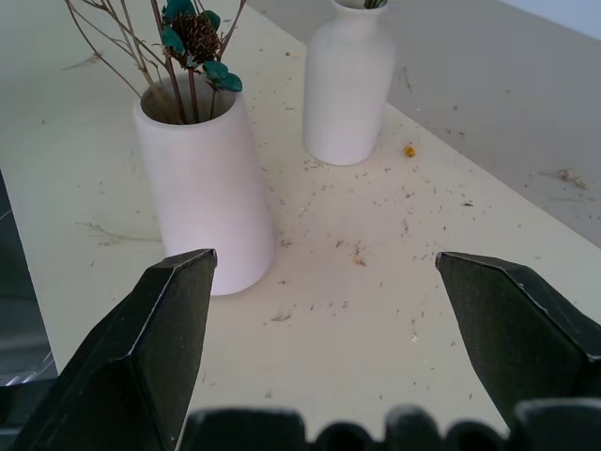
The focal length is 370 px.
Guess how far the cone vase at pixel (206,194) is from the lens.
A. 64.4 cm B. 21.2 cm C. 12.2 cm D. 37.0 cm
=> B
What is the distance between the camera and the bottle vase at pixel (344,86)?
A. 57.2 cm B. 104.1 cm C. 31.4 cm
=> C
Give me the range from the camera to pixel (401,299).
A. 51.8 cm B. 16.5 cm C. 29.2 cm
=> C
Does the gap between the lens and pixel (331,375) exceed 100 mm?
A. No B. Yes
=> B
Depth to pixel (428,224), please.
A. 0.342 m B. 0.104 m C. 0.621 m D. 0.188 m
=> A
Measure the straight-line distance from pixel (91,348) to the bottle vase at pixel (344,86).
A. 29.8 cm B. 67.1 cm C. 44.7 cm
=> A
